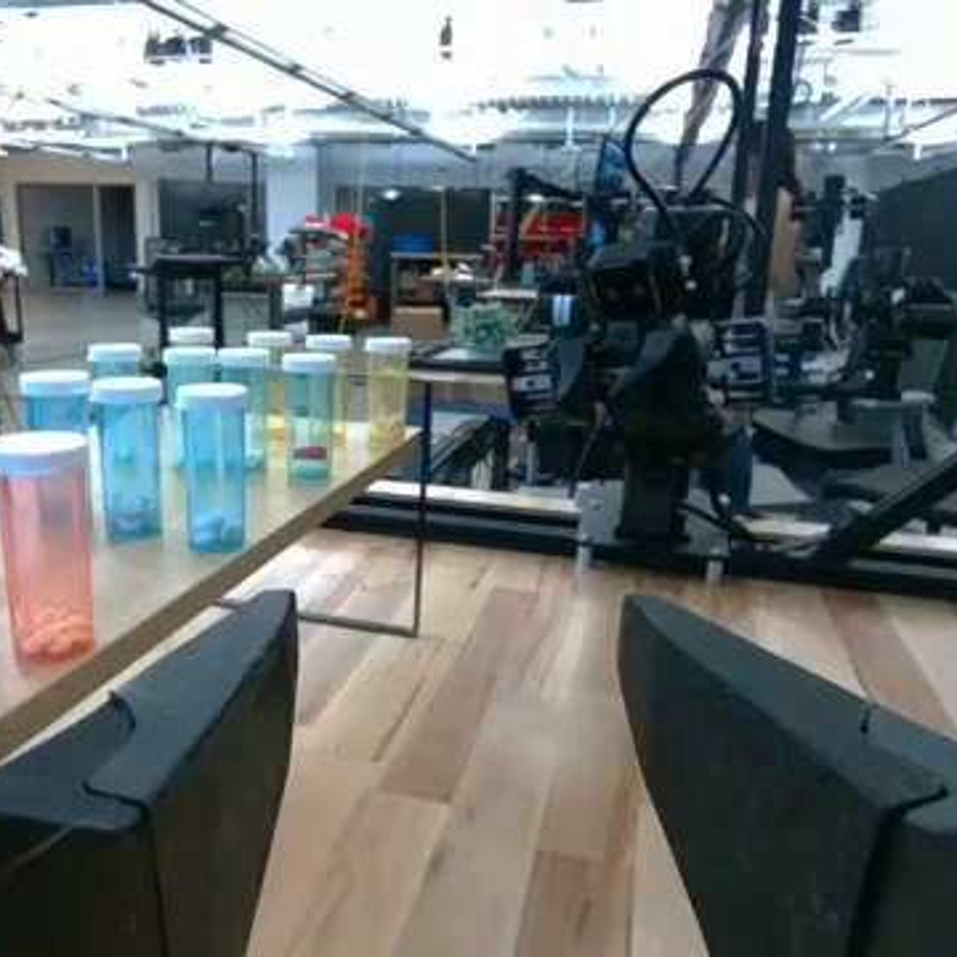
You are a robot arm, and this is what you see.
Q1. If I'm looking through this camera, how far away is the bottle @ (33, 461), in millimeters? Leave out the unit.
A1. 234

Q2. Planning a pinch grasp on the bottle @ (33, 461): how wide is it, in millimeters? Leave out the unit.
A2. 23

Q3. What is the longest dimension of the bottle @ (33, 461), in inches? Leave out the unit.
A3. 2.5

